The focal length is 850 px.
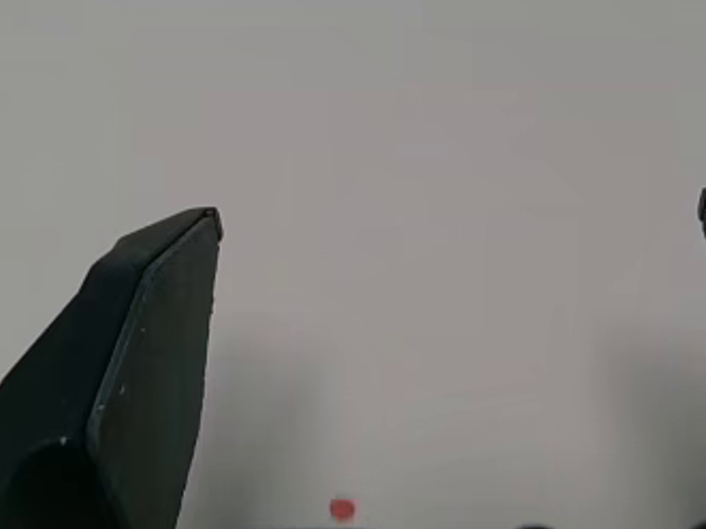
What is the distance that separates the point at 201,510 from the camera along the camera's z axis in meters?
0.141

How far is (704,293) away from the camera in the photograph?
0.171 m

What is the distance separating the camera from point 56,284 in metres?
0.173

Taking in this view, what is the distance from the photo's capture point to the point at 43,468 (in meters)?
0.079

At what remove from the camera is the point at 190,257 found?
0.370 feet

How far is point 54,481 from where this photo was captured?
80mm

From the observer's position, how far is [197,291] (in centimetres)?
11.6

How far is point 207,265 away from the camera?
121 millimetres

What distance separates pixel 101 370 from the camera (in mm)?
86
